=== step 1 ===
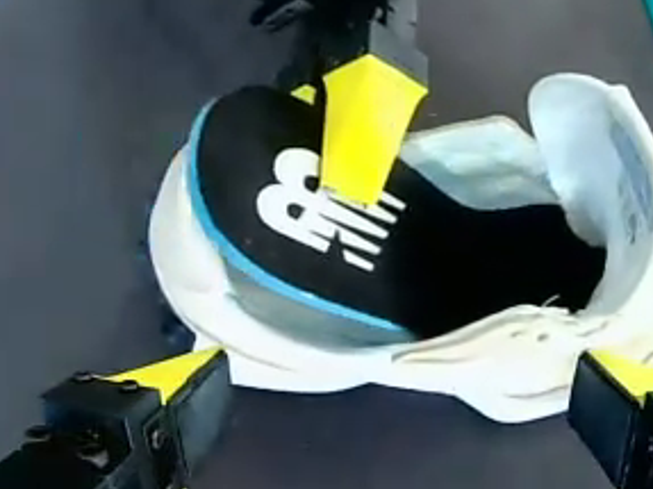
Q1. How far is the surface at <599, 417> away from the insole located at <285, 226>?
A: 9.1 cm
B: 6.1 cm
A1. A

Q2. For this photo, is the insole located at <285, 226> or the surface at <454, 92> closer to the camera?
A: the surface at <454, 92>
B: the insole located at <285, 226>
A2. B

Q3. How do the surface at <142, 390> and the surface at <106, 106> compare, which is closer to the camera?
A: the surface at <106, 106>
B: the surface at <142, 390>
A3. B

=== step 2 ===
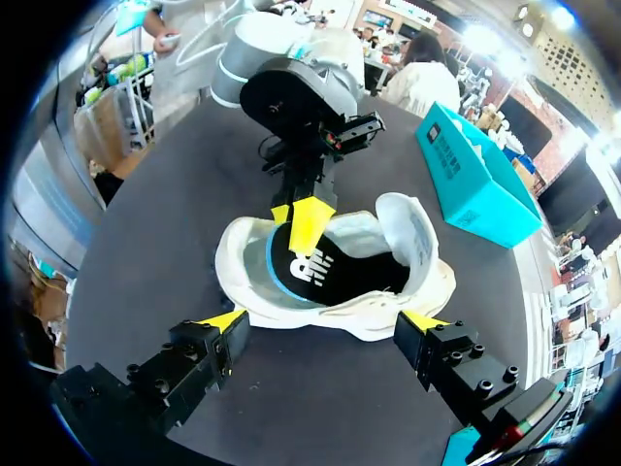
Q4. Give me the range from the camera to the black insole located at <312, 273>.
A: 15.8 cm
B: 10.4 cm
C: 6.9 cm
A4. A

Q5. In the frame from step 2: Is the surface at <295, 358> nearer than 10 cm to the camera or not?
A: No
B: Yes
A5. A

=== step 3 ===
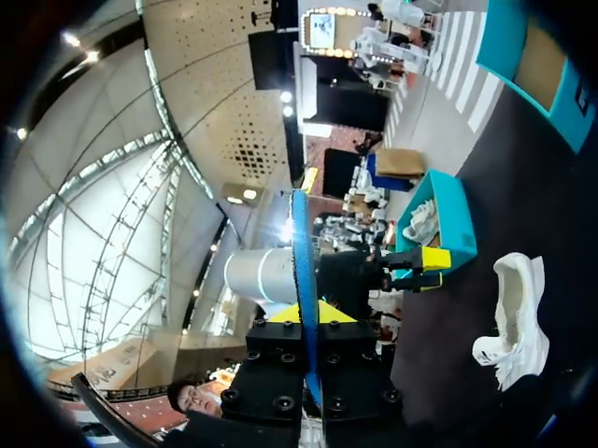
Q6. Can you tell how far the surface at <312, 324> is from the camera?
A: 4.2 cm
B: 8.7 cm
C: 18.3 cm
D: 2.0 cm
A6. B

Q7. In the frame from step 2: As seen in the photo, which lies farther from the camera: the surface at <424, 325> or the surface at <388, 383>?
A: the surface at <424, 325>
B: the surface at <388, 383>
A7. B

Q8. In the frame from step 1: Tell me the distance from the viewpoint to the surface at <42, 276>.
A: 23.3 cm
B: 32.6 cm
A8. A

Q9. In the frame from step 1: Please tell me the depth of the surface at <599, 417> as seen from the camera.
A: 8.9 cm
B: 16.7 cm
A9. A

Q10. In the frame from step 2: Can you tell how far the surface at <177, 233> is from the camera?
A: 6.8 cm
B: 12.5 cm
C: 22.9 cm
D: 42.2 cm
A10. C

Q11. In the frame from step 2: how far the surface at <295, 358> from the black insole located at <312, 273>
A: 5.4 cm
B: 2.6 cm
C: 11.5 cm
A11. C

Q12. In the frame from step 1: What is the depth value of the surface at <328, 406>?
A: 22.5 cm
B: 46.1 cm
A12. A

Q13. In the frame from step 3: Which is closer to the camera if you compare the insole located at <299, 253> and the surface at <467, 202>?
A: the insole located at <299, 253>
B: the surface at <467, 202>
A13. A

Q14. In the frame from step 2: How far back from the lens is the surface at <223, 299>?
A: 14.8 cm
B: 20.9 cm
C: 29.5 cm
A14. B

